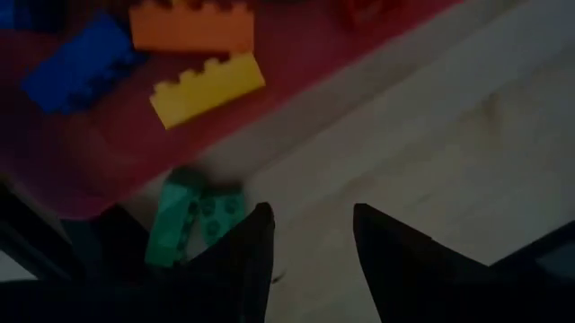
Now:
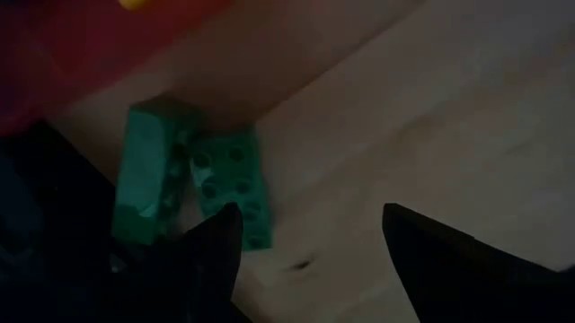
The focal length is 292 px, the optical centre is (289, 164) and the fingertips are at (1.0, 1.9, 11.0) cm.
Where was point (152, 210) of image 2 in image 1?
[174, 243]
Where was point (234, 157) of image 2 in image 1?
[228, 211]
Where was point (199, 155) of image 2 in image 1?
[205, 209]
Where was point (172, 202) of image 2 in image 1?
[185, 239]
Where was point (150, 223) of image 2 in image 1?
[172, 252]
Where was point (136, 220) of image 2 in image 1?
[163, 250]
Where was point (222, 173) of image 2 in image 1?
[220, 220]
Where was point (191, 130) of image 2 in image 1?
[200, 192]
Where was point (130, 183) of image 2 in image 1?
[160, 228]
